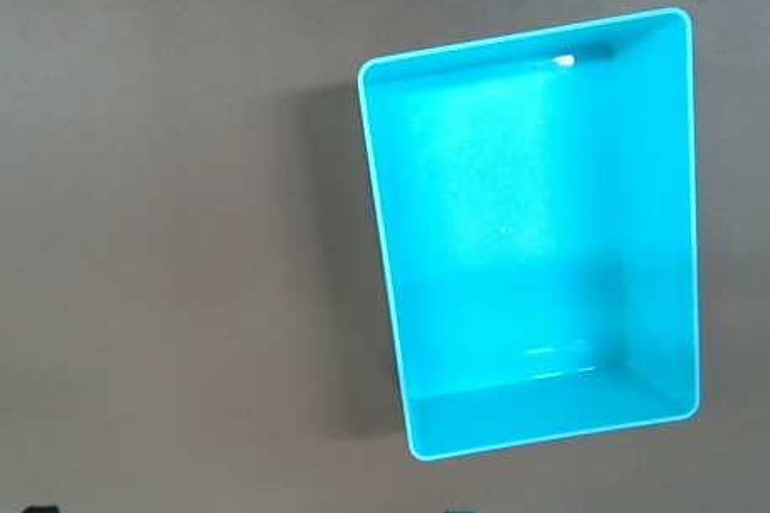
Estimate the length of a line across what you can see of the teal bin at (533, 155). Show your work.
Real size: about 24.9 cm
Edge pixels: (383, 257), (695, 213)
Size in the image = sqrt((695 - 383)^2 + (257 - 213)^2) = 315 px
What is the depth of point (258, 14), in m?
0.555
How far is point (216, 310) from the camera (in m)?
0.613
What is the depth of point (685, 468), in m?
0.651
